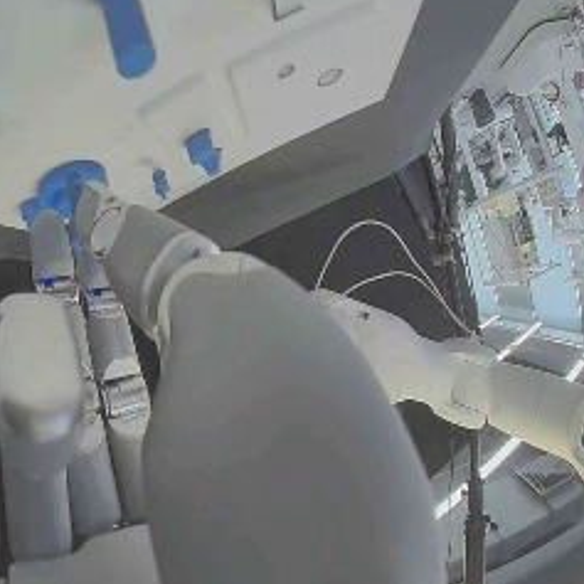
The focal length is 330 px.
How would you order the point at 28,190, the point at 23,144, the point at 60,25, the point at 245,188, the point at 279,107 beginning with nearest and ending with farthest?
the point at 60,25
the point at 23,144
the point at 28,190
the point at 279,107
the point at 245,188

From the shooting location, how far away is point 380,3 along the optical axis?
0.712ft

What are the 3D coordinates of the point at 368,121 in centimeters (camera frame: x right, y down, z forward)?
(10.8, -17.6, 42.9)

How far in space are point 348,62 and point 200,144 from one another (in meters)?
0.14

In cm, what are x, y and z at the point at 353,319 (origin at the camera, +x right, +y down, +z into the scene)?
(8.0, 2.7, 43.8)

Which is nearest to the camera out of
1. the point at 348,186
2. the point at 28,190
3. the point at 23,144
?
the point at 23,144

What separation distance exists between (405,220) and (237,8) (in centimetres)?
73.0

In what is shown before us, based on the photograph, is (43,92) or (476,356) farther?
(476,356)

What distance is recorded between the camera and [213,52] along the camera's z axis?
7.66 inches

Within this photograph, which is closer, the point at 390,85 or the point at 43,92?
the point at 43,92

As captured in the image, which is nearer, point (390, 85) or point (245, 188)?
point (390, 85)

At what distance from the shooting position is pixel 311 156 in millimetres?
465

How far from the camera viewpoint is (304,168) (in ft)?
1.65

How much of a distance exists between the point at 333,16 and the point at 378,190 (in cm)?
63.6

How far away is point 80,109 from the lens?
174 millimetres

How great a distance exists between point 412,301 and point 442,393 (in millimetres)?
376

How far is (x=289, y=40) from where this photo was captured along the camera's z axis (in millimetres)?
213

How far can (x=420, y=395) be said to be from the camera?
0.49 metres

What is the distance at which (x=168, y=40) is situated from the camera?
167mm

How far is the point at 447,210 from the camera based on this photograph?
76.8cm

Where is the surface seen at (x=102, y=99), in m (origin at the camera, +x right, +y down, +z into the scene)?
(-0.114, -0.104, 0.178)

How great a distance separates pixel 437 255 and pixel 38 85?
820 millimetres

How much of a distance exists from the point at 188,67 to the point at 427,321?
32.75 inches
